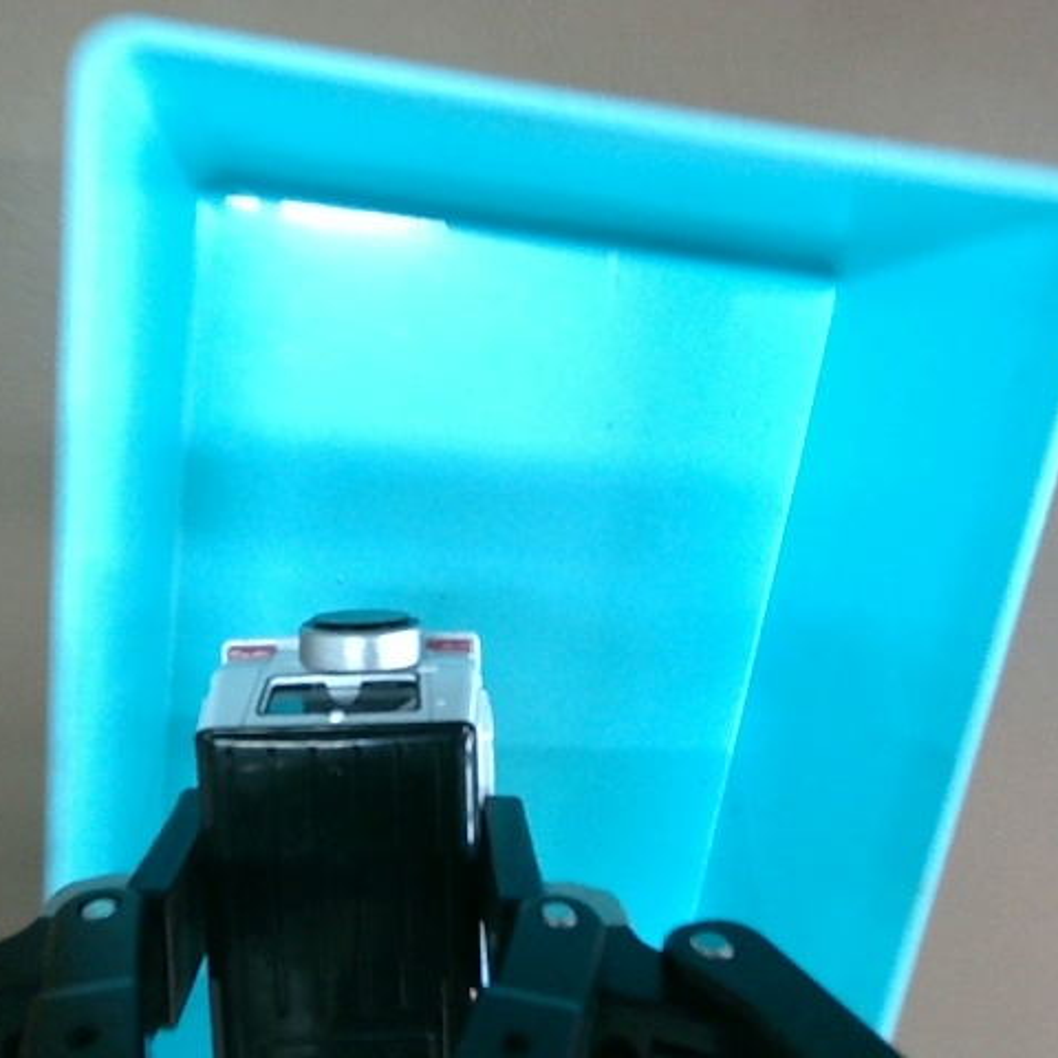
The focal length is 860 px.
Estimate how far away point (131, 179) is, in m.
0.200
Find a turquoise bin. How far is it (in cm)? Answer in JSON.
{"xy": [675, 402], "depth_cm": 29.9}
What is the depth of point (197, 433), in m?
0.283
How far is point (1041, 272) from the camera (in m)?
0.214
